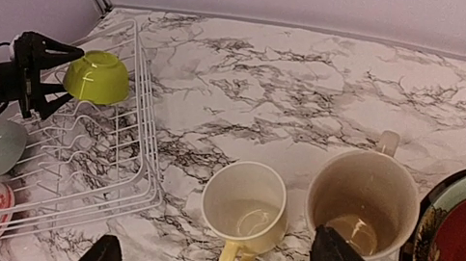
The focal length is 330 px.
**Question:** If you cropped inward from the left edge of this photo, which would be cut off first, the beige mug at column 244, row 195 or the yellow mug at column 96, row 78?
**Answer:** The yellow mug

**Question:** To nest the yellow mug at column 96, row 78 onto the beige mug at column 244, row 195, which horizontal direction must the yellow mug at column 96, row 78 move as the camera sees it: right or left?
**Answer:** Right

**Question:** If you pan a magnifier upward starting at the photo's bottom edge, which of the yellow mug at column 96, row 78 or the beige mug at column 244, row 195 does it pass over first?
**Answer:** The beige mug

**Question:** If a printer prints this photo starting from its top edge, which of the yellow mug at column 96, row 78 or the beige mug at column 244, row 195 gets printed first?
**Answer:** The yellow mug

